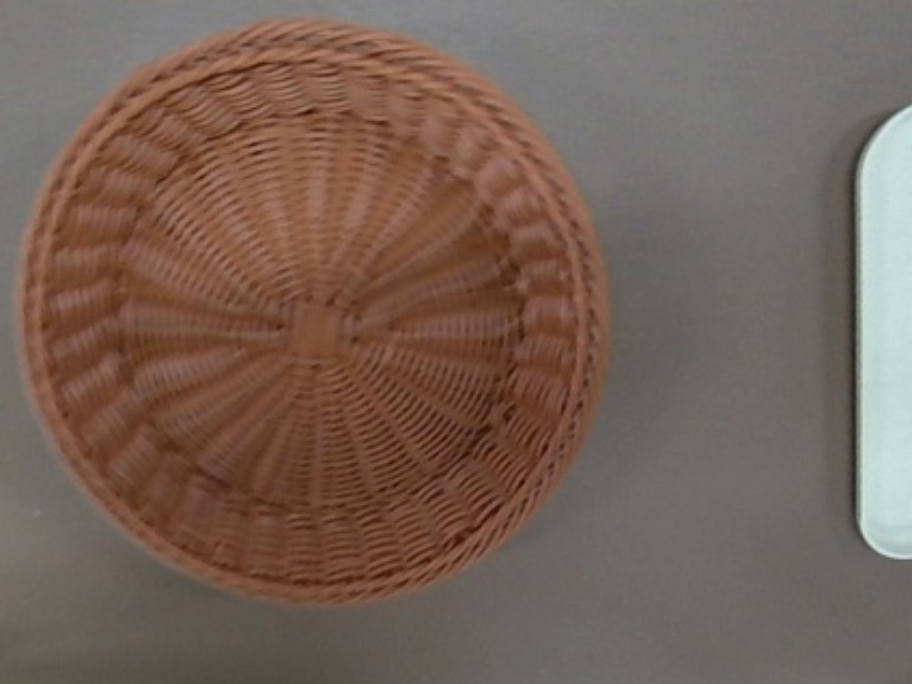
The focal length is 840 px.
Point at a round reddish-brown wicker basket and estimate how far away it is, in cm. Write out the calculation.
Pixel: (315, 291)
Endpoints: (104, 103), (523, 522)
Apparent span = √((523 - 104)² + (522 - 103)²) = 593 px
Physical span ≈ 29.0 cm
Depth = focal length × physical span / apparent span = 840 × 29.0 / 593 = 41.1 cm
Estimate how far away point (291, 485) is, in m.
0.49
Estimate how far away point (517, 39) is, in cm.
41.5
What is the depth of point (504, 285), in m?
0.45
